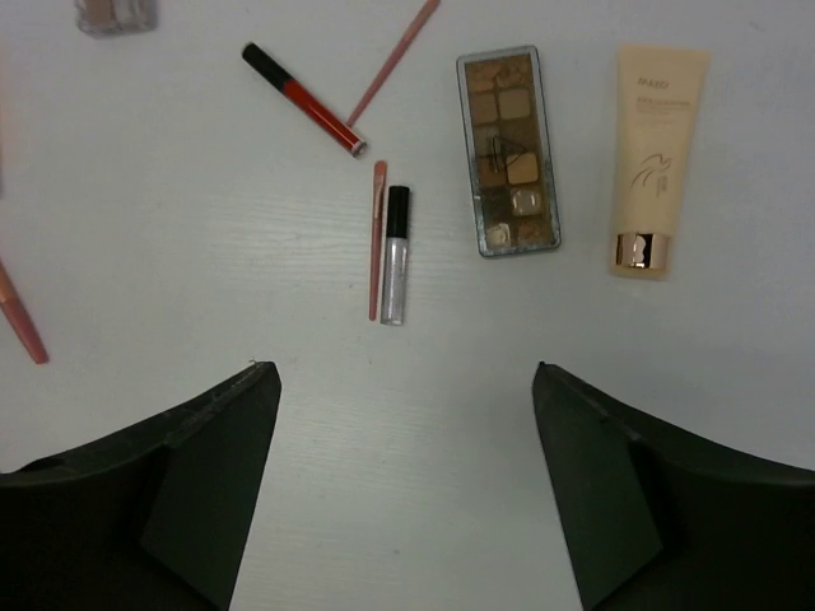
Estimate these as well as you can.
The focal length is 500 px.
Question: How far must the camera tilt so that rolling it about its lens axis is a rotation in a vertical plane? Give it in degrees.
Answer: 84 degrees

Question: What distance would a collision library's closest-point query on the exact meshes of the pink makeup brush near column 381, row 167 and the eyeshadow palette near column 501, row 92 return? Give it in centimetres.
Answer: 5.3 centimetres

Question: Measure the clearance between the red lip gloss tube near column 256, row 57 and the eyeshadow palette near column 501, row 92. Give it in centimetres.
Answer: 6.4 centimetres

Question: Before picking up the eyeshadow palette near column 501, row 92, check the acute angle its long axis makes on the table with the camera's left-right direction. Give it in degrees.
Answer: 83 degrees

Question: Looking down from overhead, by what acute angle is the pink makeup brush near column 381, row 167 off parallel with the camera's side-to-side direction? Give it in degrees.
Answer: 88 degrees

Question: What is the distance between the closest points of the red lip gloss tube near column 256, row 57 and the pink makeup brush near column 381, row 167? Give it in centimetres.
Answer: 1.1 centimetres

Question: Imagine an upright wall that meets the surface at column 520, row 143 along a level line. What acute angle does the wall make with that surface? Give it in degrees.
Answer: 89 degrees

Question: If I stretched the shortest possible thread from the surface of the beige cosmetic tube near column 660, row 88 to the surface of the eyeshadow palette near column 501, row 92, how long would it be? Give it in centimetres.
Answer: 3.0 centimetres

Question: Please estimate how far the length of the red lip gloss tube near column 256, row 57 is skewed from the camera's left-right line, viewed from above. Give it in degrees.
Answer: 42 degrees

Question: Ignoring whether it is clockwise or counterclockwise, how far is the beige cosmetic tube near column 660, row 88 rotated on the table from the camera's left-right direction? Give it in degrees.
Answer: 85 degrees

